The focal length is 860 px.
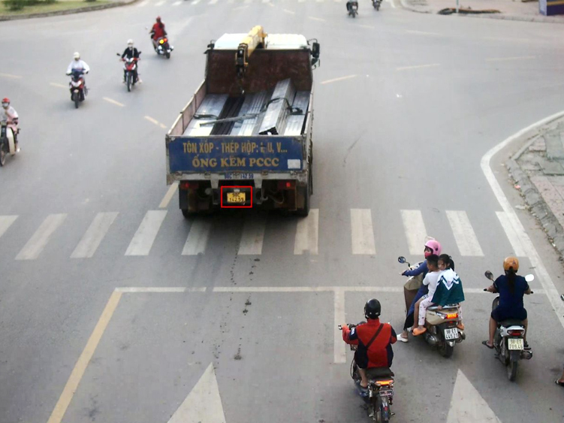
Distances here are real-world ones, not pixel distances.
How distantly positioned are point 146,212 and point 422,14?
90.5 ft

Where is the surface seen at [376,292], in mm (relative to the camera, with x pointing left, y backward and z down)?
(-1422, -12923, 1220)

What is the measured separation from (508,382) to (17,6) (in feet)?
130

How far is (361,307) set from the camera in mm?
12357

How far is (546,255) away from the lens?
1432 centimetres

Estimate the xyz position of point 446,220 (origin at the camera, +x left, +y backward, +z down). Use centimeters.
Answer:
(-305, -1595, 17)

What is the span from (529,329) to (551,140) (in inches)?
407

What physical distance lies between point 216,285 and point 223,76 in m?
7.73

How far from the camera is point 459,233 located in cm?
1534

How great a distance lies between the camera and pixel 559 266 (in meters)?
13.9

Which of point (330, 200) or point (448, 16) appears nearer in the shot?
point (330, 200)

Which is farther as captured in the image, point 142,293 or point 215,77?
point 215,77

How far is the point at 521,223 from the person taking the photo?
1589 centimetres

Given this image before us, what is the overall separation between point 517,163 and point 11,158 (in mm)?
11842

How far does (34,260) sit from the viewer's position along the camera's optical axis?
14.5m

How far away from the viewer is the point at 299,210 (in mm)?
16020

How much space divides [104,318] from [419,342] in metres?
4.40

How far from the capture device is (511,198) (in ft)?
56.6

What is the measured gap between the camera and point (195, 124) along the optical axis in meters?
17.3

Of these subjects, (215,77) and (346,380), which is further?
(215,77)

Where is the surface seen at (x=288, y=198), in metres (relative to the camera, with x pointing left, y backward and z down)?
(-0.12, -15.76, -0.23)

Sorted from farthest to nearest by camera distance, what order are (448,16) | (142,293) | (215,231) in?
(448,16), (215,231), (142,293)

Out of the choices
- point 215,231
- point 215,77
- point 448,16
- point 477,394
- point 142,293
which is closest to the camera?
point 477,394
